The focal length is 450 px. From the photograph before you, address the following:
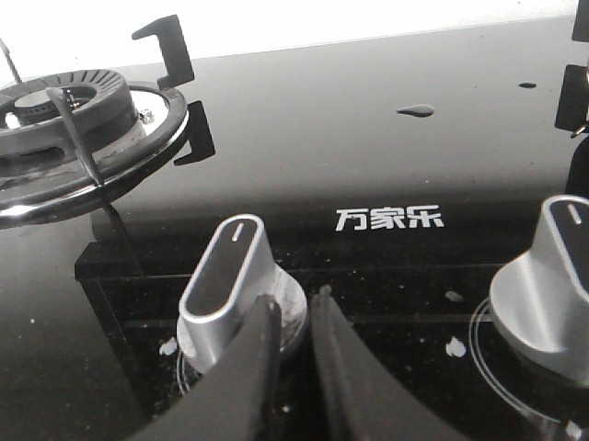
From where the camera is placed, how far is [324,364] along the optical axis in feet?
0.209

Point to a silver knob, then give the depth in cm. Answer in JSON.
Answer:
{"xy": [225, 280], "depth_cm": 12.7}

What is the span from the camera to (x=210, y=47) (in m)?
0.527

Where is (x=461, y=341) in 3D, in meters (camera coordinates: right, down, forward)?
(0.054, 0.046, 0.147)

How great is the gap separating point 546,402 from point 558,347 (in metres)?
0.020

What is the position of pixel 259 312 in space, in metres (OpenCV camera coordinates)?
(-0.006, 0.018, 0.072)

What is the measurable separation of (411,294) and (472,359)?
32 mm

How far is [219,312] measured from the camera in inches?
4.68

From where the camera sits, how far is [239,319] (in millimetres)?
124

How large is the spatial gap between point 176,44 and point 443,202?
0.247 meters

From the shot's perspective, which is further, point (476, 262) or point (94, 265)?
point (94, 265)

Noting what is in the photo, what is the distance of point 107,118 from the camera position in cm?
29.4

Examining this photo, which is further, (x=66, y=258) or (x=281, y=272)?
(x=66, y=258)

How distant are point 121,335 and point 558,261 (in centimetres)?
14.7

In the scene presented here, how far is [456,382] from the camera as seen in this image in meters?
0.136

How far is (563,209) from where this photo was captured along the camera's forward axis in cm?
13.4

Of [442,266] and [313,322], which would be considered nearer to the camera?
[313,322]

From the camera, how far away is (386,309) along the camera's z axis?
0.532 ft
